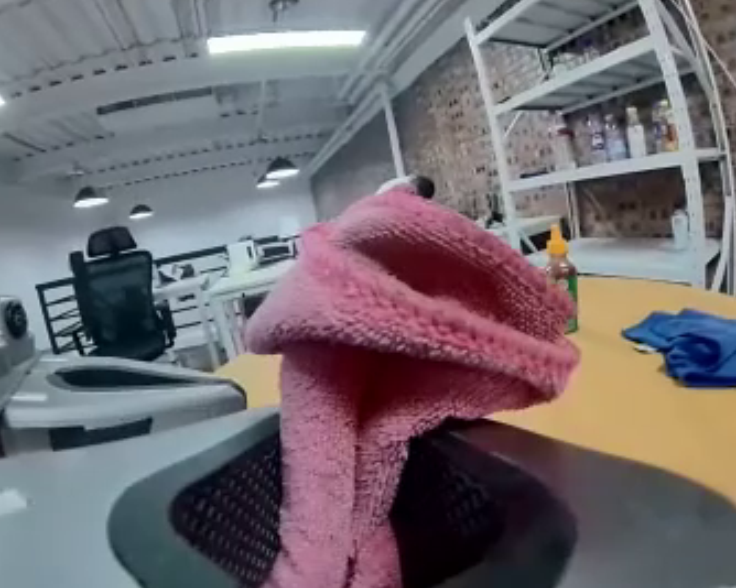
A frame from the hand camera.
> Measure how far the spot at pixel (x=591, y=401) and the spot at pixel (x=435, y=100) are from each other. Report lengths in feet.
10.8ft.
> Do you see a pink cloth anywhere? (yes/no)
Yes.
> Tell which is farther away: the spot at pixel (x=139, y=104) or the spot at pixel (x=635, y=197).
The spot at pixel (x=139, y=104).
